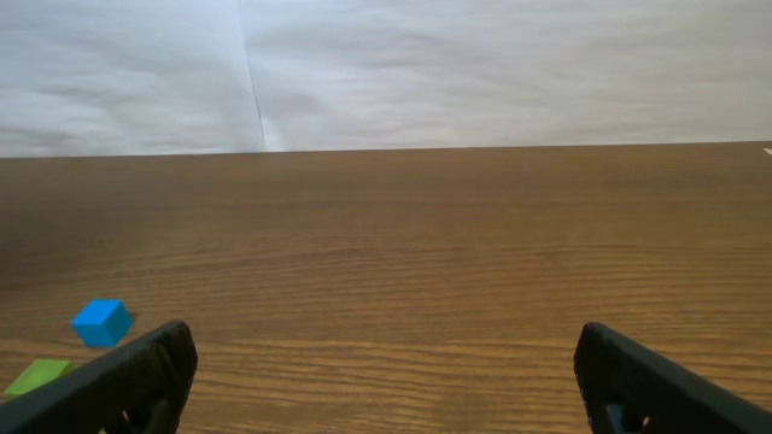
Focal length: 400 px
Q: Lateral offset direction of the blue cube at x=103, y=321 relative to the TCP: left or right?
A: I'm going with left.
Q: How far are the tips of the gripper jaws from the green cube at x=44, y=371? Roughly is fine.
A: Estimated at 29 centimeters.
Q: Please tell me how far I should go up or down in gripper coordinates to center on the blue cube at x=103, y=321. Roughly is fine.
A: Move 14 centimeters down.
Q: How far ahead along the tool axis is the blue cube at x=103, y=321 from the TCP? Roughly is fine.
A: That'd be 16 centimeters.
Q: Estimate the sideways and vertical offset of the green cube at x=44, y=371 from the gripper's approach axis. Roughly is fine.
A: It's 23 centimeters left and 14 centimeters down.
